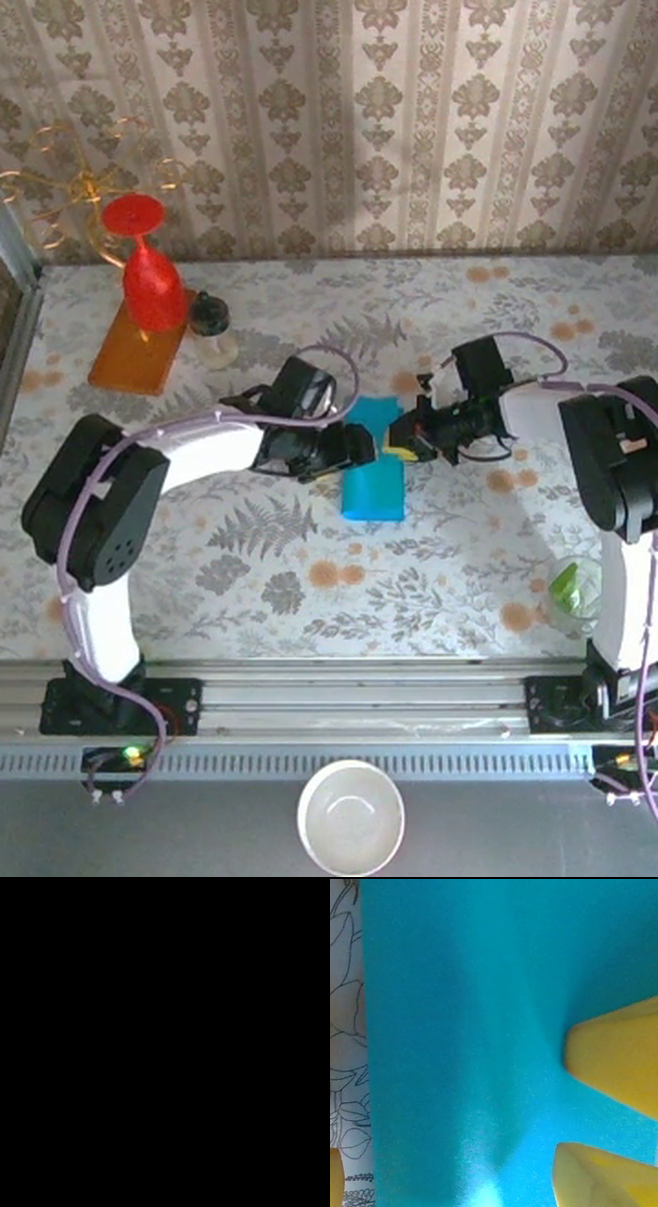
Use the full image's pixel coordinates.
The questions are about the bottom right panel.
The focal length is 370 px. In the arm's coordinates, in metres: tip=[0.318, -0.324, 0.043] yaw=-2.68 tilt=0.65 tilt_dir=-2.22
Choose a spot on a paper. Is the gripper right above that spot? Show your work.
Paper: at (504, 945)
Where the gripper would land: (438, 1155)
Gap right in the image ≈ 0.022 m
Gap up in the image ≈ 0.055 m
Image right, in the arm's axes = (cos(yaw), sin(yaw)) = (cos(-2.68), sin(-2.68)) = (-0.895, -0.445)
Image up, in the arm's axes = (-sin(yaw), cos(yaw)) = (0.445, -0.895)
Move = gap right × image right + gap up × image up = 0.022 × (-0.895, -0.445) + 0.055 × (0.445, -0.895) = (0.005, -0.059) m
Target = tip + move = (0.318, -0.324) + (0.005, -0.059) = (0.323, -0.383) m
Length of the move = √(0.005² + (-0.059)²) = 0.059 m
Lined up (within 0.02 m)? 0.059 ≥ 0.02, so no
